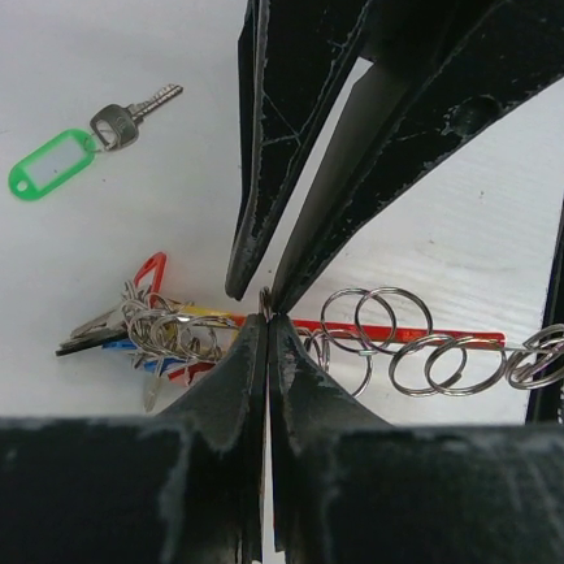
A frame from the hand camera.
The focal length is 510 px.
The estimate for the length of the green-tagged key is 49 mm.
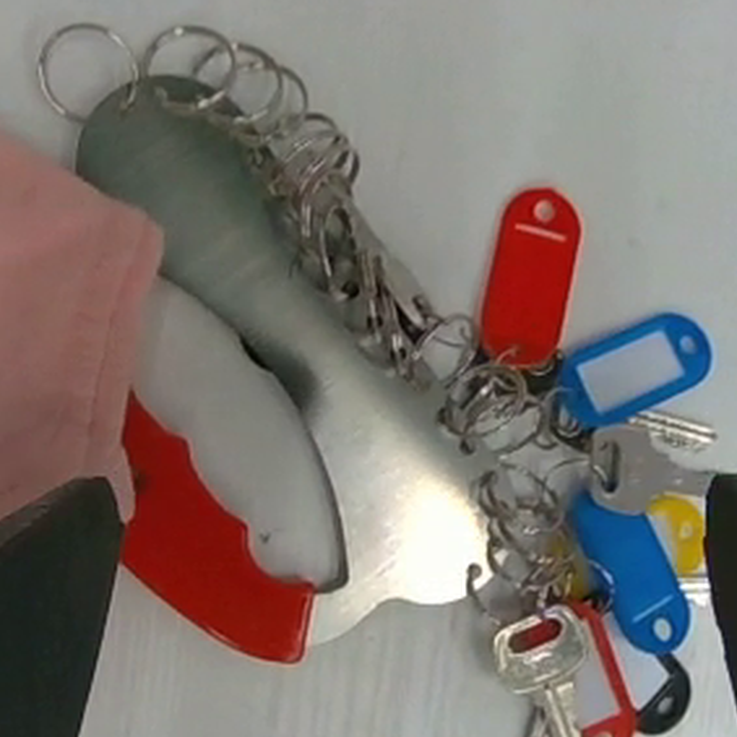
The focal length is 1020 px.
The estimate for the length of the red-tagged key at (529,277) is 48 mm.
